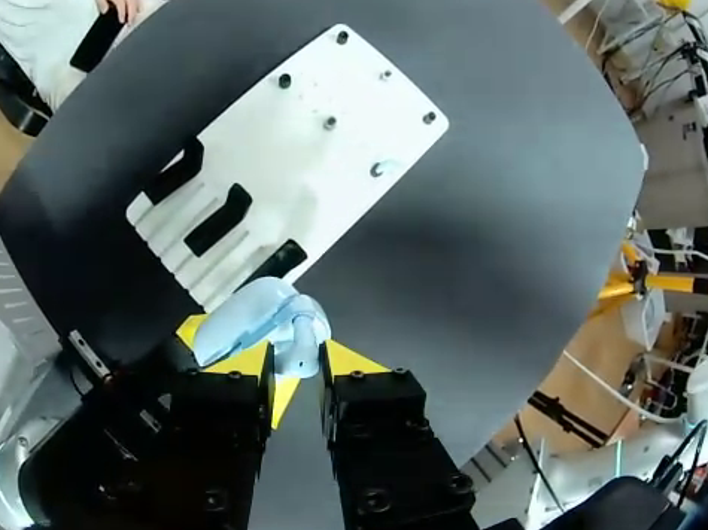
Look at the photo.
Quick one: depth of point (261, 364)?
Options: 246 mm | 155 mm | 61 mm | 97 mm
97 mm

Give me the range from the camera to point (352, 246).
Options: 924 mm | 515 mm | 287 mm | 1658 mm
287 mm

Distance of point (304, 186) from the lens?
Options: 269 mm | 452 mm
269 mm

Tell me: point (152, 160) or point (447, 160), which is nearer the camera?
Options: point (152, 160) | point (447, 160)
point (152, 160)

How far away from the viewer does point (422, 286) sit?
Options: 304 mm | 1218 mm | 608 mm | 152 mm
304 mm

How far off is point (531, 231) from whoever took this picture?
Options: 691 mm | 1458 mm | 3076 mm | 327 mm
327 mm

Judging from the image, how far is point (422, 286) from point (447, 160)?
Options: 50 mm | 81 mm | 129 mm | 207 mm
129 mm

